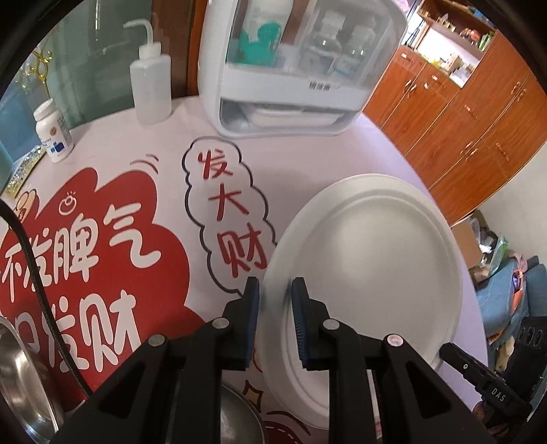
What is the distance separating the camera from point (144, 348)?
0.198 ft

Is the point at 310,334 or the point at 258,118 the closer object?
the point at 310,334

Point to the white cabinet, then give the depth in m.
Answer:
[212, 85], 0.197 m

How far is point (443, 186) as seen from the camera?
1189 mm

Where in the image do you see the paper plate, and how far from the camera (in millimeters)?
(369, 252), 169 millimeters

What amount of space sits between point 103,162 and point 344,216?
11.98 inches

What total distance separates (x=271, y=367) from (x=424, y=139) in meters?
1.825

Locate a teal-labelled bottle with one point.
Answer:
(263,30)

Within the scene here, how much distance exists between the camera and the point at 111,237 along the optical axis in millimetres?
173

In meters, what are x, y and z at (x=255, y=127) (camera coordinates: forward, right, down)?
(0.273, -0.024, -0.149)

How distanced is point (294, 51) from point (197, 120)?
0.177m

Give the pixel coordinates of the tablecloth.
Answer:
(307, 160)

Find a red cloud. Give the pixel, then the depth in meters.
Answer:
(102, 239), 0.169 meters

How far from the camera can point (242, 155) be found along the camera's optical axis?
0.865ft

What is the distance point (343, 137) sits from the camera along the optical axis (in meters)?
0.350

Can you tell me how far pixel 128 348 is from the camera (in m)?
0.133

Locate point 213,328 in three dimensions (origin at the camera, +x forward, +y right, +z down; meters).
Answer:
(0.075, -0.023, 0.039)

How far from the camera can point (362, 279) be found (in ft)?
0.536

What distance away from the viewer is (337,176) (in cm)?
29.0

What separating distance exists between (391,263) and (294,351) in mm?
120

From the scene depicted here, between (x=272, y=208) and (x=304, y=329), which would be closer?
(x=304, y=329)

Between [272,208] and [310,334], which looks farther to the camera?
[272,208]
